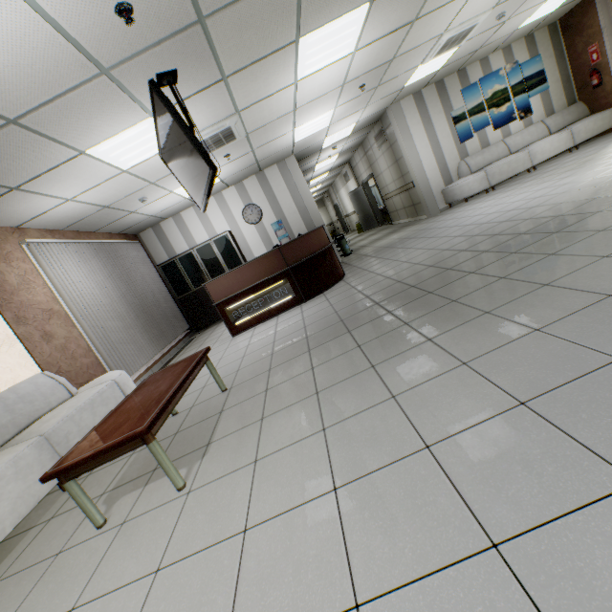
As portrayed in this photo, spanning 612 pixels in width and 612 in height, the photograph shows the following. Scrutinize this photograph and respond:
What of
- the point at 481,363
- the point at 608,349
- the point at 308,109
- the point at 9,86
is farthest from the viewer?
the point at 308,109

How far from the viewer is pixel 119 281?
670 cm

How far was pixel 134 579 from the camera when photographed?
1575 millimetres

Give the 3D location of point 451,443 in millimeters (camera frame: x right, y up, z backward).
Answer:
(692, -651, -1452)

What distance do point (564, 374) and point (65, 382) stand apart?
17.4 ft

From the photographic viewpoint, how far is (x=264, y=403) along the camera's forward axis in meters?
2.76

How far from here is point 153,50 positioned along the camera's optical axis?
284 cm

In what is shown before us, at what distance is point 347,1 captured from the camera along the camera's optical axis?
3.48 meters

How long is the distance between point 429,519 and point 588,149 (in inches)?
394

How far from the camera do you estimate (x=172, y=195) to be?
276 inches

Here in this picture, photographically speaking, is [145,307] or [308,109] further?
[145,307]

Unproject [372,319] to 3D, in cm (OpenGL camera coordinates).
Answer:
(75, -16, -346)

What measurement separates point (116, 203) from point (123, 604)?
6235 millimetres

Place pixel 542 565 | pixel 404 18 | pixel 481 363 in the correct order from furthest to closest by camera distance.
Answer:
pixel 404 18, pixel 481 363, pixel 542 565

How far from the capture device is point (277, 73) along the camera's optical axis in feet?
13.8

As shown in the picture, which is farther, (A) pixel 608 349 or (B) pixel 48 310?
(B) pixel 48 310

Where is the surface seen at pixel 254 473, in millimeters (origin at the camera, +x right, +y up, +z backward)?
(-319, -1048, -1910)

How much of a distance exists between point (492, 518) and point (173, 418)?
10.7ft

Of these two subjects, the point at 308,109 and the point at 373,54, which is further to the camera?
the point at 308,109

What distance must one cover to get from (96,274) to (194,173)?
13.5ft

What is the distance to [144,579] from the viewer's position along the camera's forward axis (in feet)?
5.05

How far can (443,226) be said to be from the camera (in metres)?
6.86

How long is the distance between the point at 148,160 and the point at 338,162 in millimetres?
9811
